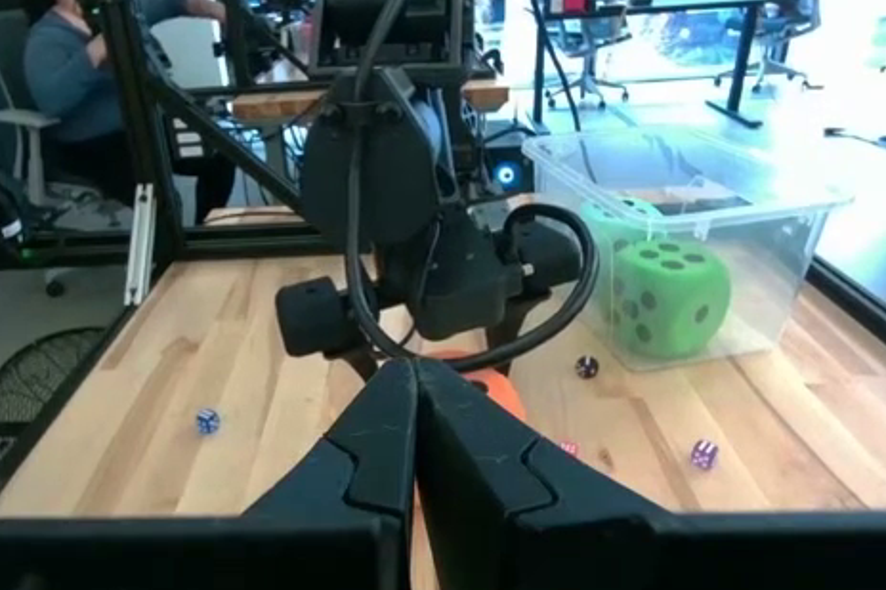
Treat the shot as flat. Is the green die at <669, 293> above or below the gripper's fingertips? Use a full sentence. In the shot, the green die at <669, 293> is above the gripper's fingertips.
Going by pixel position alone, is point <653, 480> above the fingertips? Nope.
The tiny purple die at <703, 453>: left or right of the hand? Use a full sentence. The lateral correction needed for the tiny purple die at <703, 453> is to the right.
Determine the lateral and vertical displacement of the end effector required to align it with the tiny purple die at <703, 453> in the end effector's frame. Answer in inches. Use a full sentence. The sideways and vertical offset from the gripper's axis to the tiny purple die at <703, 453> is 8.8 in right and 8.0 in down.
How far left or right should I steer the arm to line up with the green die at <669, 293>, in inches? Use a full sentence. Measured sideways from the fingers, the position of the green die at <669, 293> is 9.1 in right.
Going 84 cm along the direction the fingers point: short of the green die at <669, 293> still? Nope.
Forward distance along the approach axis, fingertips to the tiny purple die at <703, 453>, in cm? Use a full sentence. Along the tool axis, the tiny purple die at <703, 453> sits beyond the tool tip by 26.5 cm.
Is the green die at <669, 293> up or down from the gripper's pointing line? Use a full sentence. In the end effector's frame, pointing straight at the green die at <669, 293> requires the gripper to move down.
